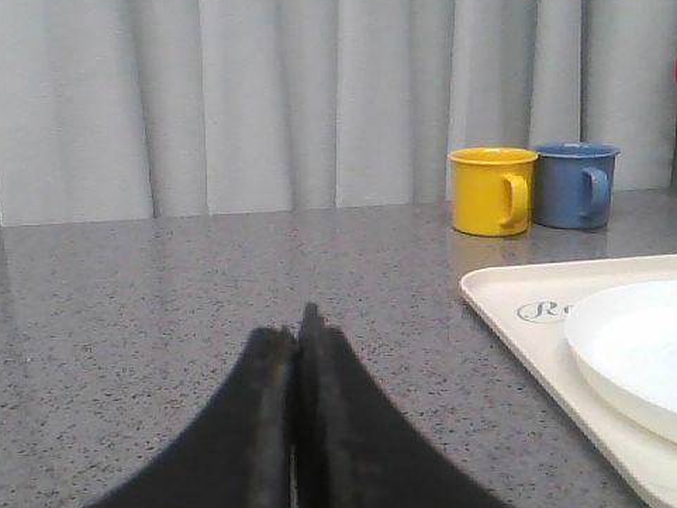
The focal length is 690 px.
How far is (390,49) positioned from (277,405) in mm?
644

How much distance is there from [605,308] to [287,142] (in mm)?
391

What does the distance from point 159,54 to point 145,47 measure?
0.015 metres

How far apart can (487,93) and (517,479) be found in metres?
0.507

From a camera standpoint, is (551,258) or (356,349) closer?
(356,349)

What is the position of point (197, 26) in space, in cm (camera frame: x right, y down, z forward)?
(-13.8, -22.4, 66.5)

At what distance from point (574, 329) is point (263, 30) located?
0.435 m

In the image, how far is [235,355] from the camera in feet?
1.306

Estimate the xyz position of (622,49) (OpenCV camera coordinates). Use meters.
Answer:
(0.295, -0.213, 0.732)

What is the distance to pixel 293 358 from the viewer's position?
0.113m

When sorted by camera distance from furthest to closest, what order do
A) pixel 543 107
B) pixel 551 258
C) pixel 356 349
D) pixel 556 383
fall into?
pixel 543 107 > pixel 551 258 > pixel 356 349 > pixel 556 383

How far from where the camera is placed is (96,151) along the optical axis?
67.7 cm

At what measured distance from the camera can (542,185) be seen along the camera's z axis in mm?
632

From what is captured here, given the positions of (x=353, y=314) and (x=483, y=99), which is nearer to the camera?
(x=353, y=314)

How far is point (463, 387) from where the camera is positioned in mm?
358

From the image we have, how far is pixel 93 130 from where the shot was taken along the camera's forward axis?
669mm

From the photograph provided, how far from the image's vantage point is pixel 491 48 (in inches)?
27.69

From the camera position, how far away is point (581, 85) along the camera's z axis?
30.05 inches

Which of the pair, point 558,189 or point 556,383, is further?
point 558,189

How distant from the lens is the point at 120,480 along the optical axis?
0.289 m

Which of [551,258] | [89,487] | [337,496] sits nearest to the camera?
[337,496]

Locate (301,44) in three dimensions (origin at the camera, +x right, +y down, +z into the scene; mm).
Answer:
(-37, -212, 687)

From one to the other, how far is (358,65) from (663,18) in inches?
12.51
